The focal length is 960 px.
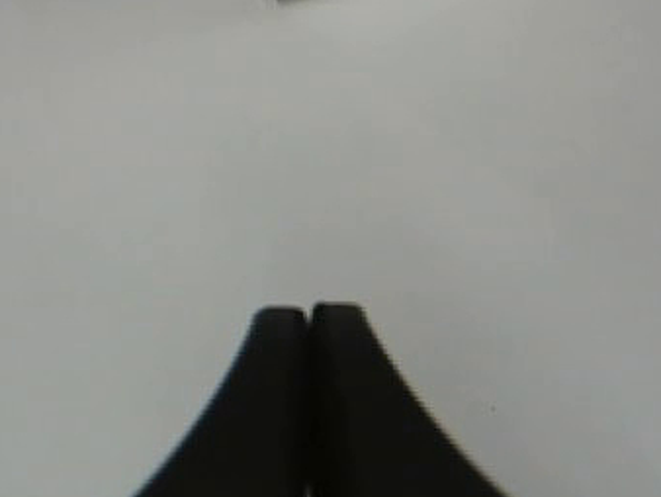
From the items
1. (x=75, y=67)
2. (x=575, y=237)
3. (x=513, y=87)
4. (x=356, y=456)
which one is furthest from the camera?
(x=75, y=67)

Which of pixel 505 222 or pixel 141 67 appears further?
pixel 141 67

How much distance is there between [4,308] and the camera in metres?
0.450

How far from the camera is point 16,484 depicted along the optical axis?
401mm

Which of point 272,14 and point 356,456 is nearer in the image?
point 356,456

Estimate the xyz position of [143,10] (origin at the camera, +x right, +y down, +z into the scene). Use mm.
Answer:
(-110, -139, 555)

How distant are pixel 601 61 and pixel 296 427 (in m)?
0.430

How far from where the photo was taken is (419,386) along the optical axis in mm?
401

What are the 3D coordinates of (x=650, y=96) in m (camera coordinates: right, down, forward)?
(0.155, -0.073, 0.467)

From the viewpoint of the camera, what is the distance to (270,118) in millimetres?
493

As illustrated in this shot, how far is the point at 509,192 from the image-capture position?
0.448 metres

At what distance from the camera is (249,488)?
0.080 meters

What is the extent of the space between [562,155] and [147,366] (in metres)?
0.212

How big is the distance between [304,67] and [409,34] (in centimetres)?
6.0

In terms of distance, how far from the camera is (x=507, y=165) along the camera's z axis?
17.96 inches

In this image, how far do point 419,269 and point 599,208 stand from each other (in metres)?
0.085

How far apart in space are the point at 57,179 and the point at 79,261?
5.6 cm

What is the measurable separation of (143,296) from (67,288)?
38mm

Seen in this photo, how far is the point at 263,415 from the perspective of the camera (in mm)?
92

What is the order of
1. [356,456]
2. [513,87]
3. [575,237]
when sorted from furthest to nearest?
[513,87], [575,237], [356,456]

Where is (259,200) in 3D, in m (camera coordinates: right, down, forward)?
(-0.034, -0.023, 0.464)

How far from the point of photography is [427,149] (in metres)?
0.468
